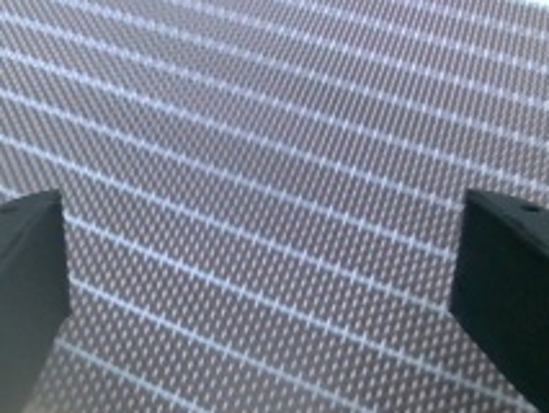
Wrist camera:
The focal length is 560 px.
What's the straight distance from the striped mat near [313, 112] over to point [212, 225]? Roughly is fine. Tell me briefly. The estimated distance from point [212, 225] to the striped mat near [313, 112] is 42 mm.
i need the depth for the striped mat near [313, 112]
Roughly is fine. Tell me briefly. The striped mat near [313, 112] is at a depth of 147 mm.
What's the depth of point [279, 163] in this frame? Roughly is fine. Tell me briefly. Point [279, 163] appears at a camera distance of 139 mm.
